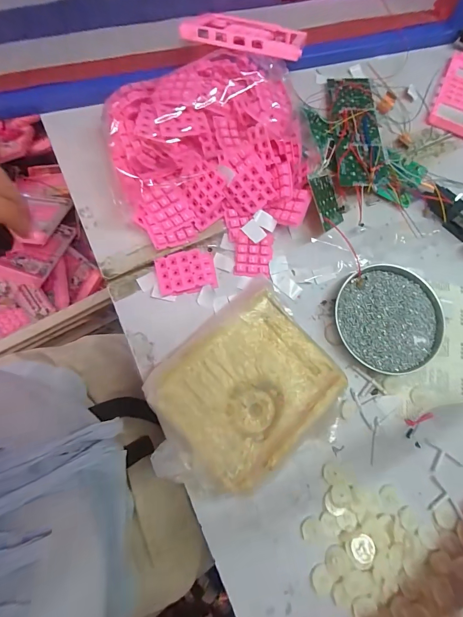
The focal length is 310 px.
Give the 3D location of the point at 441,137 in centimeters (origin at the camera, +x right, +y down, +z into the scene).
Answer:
(33.5, -27.4, 44.6)

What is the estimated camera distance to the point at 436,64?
0.477 metres

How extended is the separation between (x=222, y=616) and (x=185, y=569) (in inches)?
12.79

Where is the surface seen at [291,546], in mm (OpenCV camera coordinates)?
(67, 250, 348)

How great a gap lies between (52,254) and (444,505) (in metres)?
0.804

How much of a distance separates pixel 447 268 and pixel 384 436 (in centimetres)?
24.4

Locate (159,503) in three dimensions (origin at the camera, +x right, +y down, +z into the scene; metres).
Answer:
(-0.081, 0.232, 0.409)

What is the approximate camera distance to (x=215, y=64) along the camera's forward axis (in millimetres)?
394

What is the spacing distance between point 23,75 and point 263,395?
1.893ft

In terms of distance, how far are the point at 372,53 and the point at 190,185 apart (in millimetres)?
419

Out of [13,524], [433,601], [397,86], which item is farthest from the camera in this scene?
[397,86]

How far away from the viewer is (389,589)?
32.7cm

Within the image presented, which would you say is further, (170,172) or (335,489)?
(170,172)

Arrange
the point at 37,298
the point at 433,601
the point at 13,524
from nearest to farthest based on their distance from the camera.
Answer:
the point at 13,524 < the point at 433,601 < the point at 37,298

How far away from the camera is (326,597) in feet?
1.098

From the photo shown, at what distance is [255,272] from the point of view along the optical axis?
41.1cm

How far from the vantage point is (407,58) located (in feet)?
1.569

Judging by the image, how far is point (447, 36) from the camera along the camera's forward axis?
47.8 centimetres

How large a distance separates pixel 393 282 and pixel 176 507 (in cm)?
39.3

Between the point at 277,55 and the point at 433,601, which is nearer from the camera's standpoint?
the point at 433,601

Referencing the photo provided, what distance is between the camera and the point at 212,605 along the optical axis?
0.640 metres

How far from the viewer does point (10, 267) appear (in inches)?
27.48

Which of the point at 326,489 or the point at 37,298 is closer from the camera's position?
the point at 326,489
